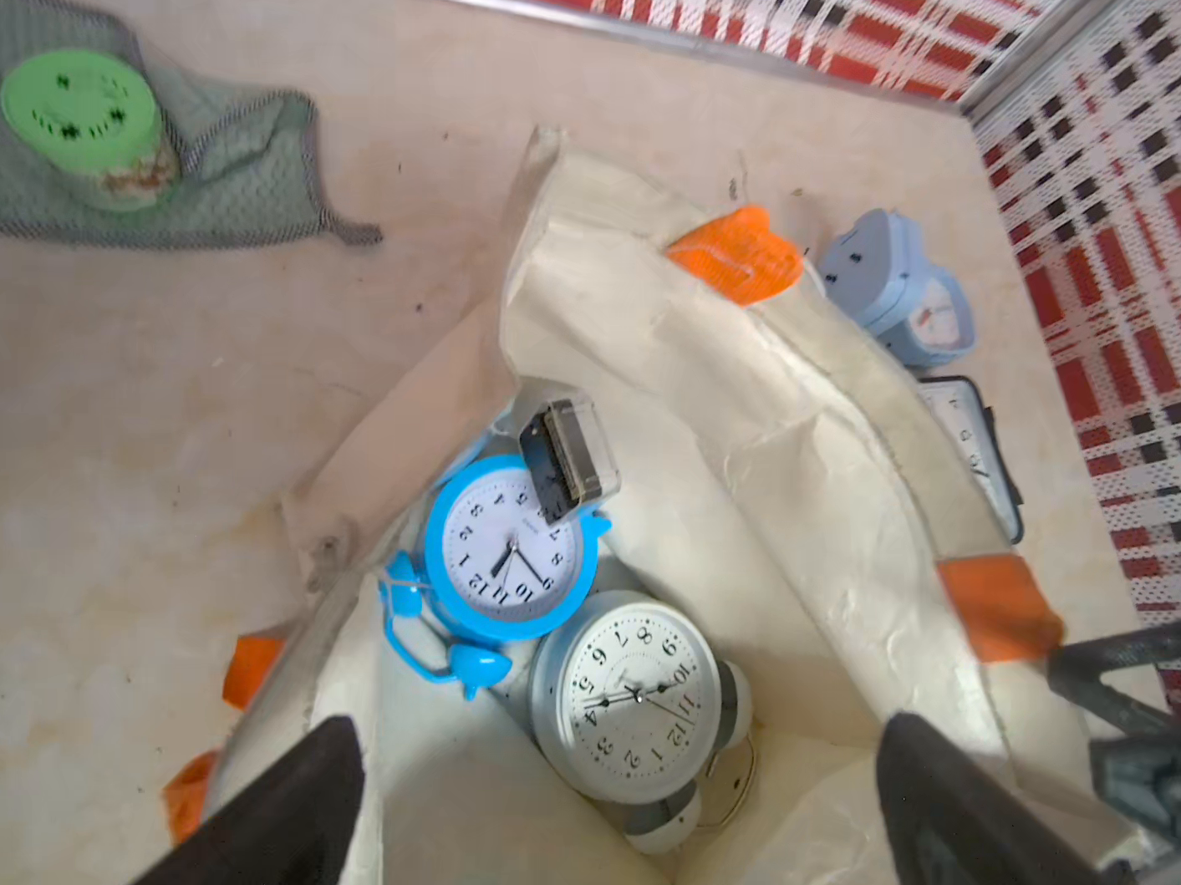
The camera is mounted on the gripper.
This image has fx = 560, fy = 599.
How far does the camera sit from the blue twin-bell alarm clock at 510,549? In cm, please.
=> 34.6 centimeters.
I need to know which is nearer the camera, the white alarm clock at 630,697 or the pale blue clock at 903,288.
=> The white alarm clock.
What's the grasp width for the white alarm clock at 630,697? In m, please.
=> 0.119 meters.
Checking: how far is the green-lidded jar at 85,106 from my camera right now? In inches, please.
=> 12.5 inches.
